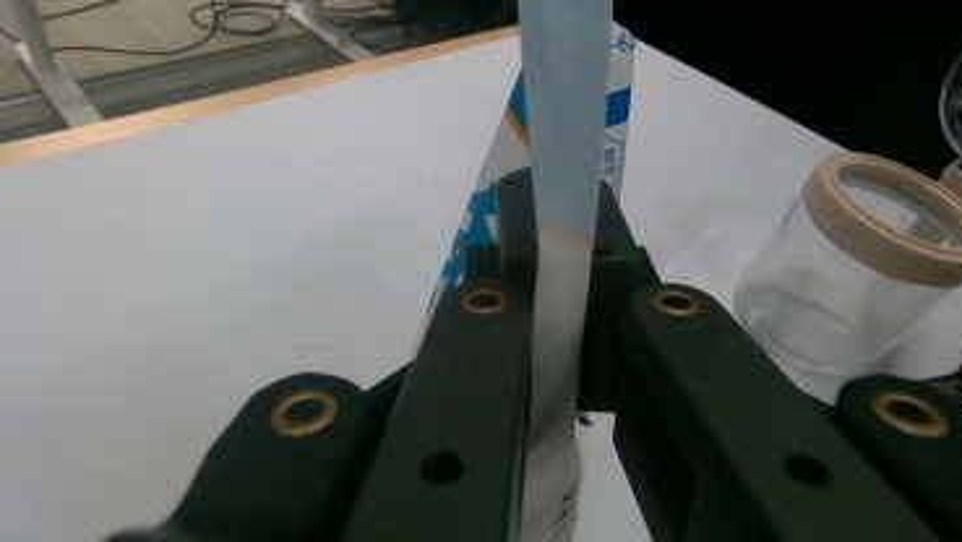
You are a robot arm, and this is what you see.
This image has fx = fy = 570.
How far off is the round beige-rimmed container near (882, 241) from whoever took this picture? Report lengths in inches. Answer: Its depth is about 9.4 in.
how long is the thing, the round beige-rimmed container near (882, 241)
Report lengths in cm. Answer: Best guess, 11.4 cm.
